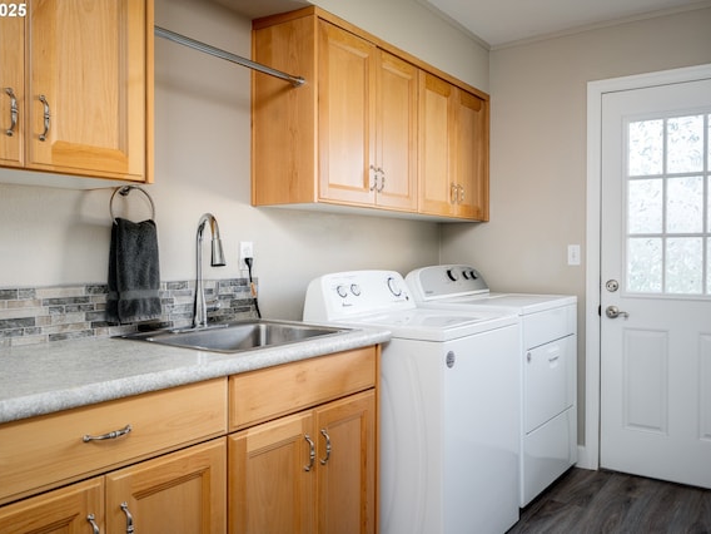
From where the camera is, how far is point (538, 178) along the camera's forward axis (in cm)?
346

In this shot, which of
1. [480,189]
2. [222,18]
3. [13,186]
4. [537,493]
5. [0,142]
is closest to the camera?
[0,142]

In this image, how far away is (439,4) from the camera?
296cm

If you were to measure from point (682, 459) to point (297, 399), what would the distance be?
231cm

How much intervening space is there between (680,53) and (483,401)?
2107 mm

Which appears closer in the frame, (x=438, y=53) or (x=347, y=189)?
(x=347, y=189)

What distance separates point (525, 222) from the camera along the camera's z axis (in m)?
3.50

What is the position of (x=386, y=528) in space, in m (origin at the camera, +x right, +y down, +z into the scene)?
(0.11, 0.95, 2.20)

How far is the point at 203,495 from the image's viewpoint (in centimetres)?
152

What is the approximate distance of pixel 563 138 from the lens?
3370 mm

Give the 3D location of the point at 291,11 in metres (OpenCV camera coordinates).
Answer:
(-0.25, -0.98, 2.33)

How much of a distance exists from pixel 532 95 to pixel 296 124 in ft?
5.74

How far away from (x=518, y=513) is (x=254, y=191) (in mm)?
1806

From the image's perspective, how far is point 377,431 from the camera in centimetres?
212

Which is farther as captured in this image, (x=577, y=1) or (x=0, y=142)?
(x=577, y=1)

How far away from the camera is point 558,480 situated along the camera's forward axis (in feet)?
10.2

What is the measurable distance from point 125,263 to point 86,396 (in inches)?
29.3

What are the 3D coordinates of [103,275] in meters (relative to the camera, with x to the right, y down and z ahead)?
(-0.81, 0.03, 1.95)

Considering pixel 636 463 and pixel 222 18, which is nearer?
pixel 222 18

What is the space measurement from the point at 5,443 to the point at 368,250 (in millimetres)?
2156

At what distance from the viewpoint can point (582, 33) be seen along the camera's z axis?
10.8ft

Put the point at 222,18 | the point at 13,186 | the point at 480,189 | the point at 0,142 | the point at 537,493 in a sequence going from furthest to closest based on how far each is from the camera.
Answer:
the point at 480,189 → the point at 537,493 → the point at 222,18 → the point at 13,186 → the point at 0,142

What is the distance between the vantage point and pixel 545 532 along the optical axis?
8.32 ft
